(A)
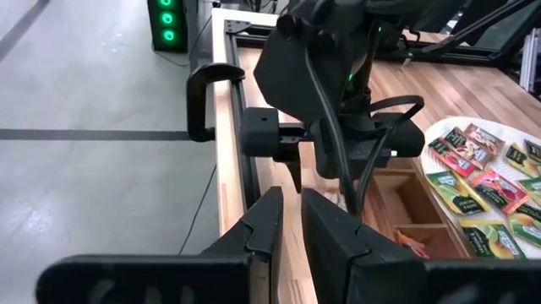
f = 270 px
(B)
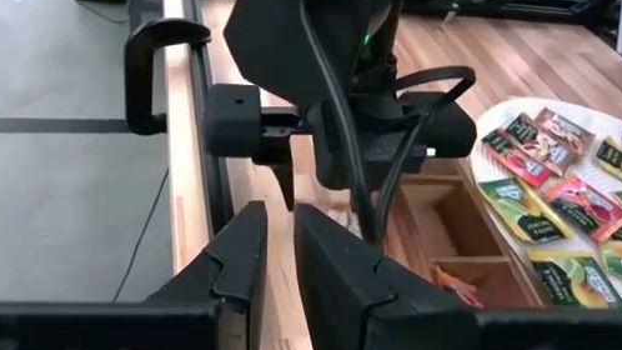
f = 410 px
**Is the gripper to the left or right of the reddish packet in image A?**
Left

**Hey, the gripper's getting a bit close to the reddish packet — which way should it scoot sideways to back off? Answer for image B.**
Left

